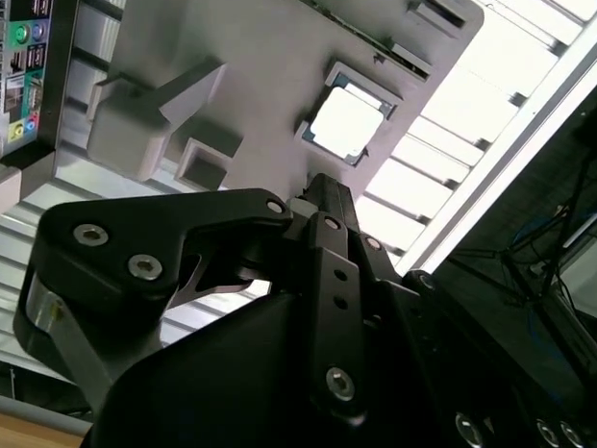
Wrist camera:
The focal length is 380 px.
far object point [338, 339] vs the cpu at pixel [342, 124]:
the cpu at pixel [342, 124]
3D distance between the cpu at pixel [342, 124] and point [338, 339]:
226 millimeters
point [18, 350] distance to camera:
458 millimeters
